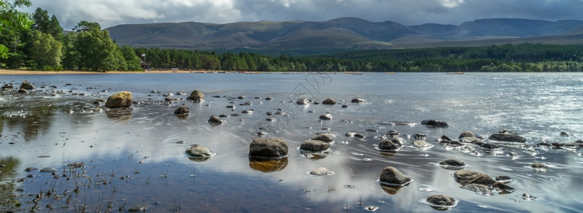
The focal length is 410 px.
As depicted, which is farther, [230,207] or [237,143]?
[237,143]

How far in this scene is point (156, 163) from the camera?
1611 centimetres

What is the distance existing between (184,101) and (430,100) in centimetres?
3171

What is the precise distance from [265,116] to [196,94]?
59.4 ft

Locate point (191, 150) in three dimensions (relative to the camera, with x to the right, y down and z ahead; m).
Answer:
(-4.34, 1.89, 17.84)

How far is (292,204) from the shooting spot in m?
11.6

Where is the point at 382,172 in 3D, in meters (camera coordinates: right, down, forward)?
(3.20, 2.31, 14.48)

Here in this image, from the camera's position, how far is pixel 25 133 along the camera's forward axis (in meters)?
22.2

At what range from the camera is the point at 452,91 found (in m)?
76.6

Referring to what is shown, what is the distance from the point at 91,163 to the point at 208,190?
583cm

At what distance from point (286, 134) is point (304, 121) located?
246 inches

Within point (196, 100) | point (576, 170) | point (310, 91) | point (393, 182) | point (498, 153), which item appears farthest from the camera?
point (310, 91)

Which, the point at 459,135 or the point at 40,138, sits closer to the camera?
the point at 40,138

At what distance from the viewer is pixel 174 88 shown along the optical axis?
77.9 metres

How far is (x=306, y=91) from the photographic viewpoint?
79438 mm

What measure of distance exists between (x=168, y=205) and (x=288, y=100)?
41033 millimetres

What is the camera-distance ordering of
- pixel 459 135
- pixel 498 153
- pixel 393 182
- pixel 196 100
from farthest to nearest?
pixel 196 100 → pixel 459 135 → pixel 498 153 → pixel 393 182

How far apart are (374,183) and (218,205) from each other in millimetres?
5478

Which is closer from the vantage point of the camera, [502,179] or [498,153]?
[502,179]

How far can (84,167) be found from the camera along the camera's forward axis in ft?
49.0

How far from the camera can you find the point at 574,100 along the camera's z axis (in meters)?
53.9

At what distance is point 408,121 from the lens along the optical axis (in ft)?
106

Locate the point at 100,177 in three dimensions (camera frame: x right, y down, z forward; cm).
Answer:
(-629, 235, 1357)
